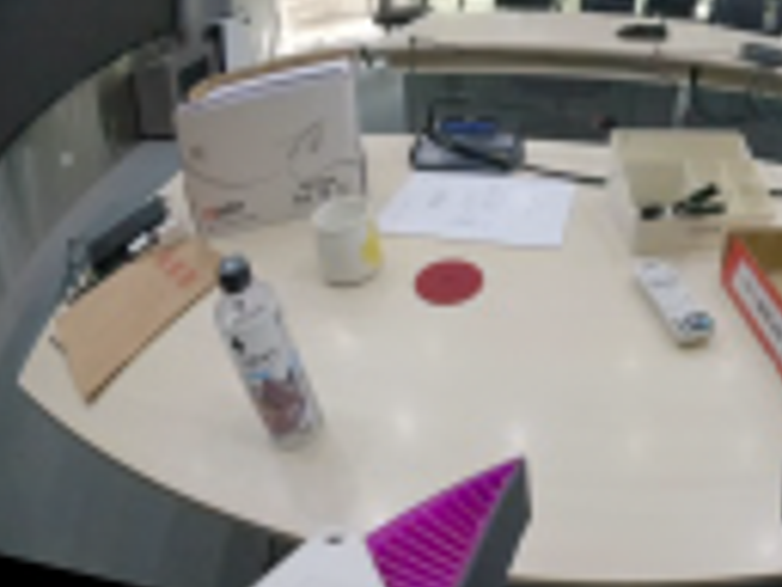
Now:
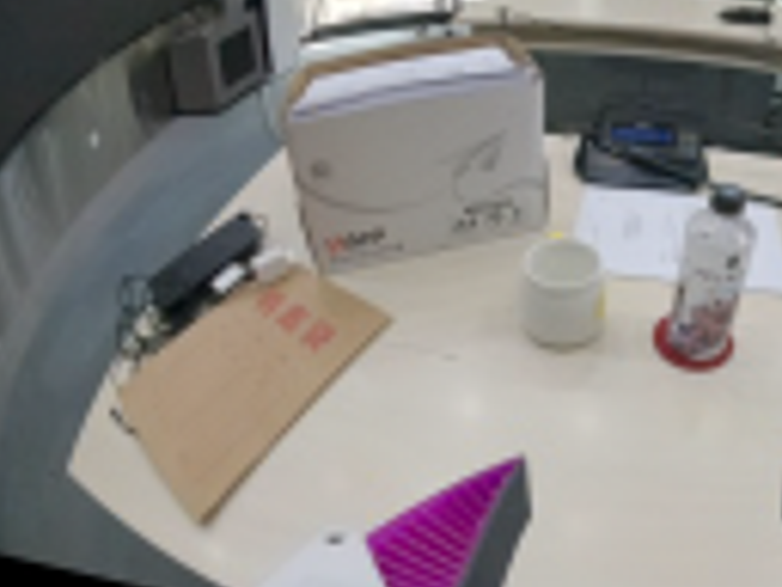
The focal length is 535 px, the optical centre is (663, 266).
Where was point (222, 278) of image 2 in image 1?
[135, 243]
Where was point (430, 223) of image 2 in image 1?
[275, 196]
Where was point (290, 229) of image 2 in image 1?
[182, 204]
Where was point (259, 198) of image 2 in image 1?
[176, 190]
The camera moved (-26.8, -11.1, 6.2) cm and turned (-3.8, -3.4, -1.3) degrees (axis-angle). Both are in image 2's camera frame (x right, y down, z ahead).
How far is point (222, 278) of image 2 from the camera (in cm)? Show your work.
In image 1: (135, 243)
Lens distortion: too large to triangulate
Depth ≈ 51.6 cm
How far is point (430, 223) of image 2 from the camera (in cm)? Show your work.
In image 1: (275, 196)
Lens distortion: too large to triangulate
Depth ≈ 62.1 cm
